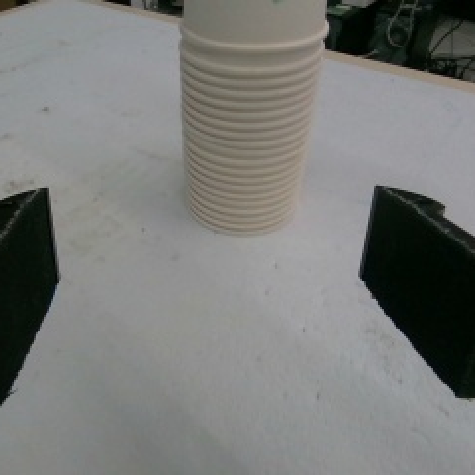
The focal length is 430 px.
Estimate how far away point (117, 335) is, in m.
0.211
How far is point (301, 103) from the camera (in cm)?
21.3
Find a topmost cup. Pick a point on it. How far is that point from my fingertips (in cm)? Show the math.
Where the fingertips would meet: at (209, 262), depth ≈ 11.2 cm
Topmost cup: at (232, 22), depth ≈ 18.2 cm
Forward = object depth - fingertip depth = 18.2 - 11.2 = 7.0 cm
Right of the fingertips ≈ 1.5 cm
Down from the fingertips ≈ -9.8 cm
Total distance = √(forward² + right² + down²) = √(7.0² + 1.5² + (-9.8)²) = 12.1 cm
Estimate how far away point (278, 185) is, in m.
0.239
